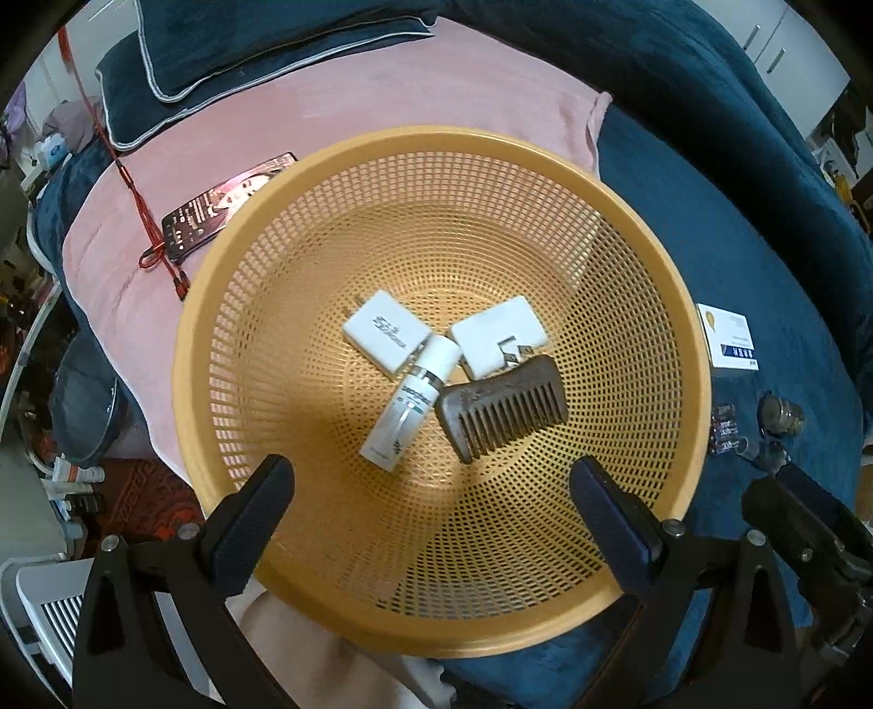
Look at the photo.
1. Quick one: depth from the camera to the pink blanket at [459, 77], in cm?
37.8cm
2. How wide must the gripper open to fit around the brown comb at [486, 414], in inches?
1.8in
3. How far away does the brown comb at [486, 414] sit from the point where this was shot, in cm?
21.8cm
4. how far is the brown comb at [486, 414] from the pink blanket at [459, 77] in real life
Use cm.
50.3cm
